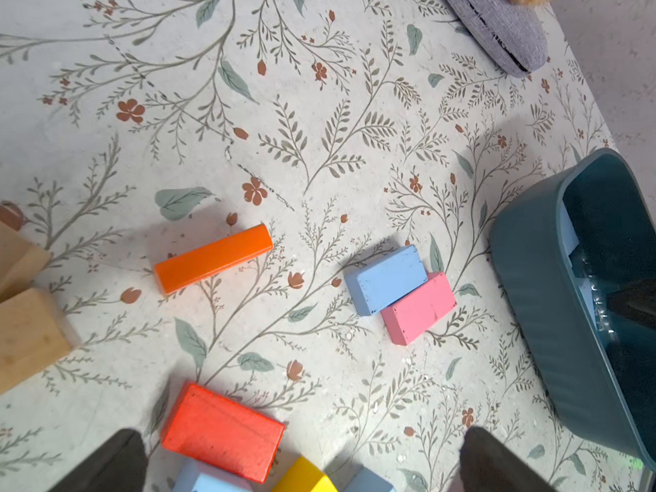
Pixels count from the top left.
Suppose the pink brick at (420, 308) slid a tiny bit right within the picture. Would its on-screen distance from the orange brick at (211, 259) grow? Yes
If a scanner read the photo column by column starting from the left, which would it reach first: the pink brick at (420, 308) or the orange brick at (211, 259)? The orange brick
